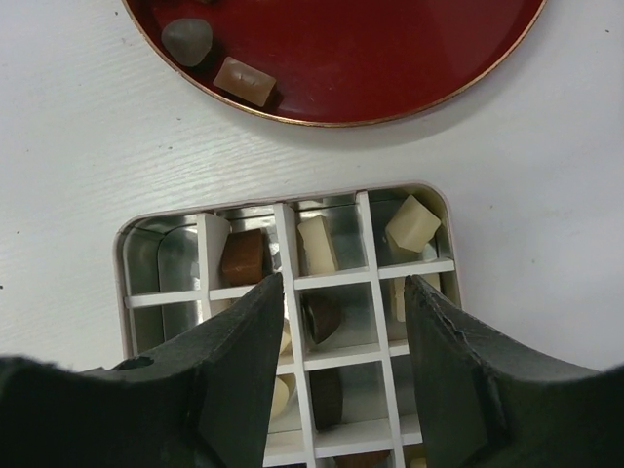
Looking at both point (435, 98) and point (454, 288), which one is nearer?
point (454, 288)

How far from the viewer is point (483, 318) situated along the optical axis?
0.265 metres

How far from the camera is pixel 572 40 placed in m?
0.276

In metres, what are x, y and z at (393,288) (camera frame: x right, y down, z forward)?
(0.050, 0.033, 0.251)

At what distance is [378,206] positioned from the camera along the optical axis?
27.4 cm

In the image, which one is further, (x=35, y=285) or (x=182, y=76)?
(x=35, y=285)

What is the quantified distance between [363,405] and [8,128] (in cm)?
30.3

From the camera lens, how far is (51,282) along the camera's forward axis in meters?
0.292

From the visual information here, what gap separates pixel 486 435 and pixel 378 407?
0.714 feet

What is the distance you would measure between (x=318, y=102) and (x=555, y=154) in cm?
16.3

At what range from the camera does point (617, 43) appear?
273 mm

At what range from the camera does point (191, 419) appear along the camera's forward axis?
63 mm

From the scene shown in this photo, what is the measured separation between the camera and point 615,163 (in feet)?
0.872

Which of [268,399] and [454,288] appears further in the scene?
[454,288]

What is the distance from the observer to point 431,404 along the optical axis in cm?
9.8

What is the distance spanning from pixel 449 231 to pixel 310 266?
0.278 feet

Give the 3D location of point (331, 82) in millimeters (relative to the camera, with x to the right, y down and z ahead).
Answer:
(13, -102, 283)
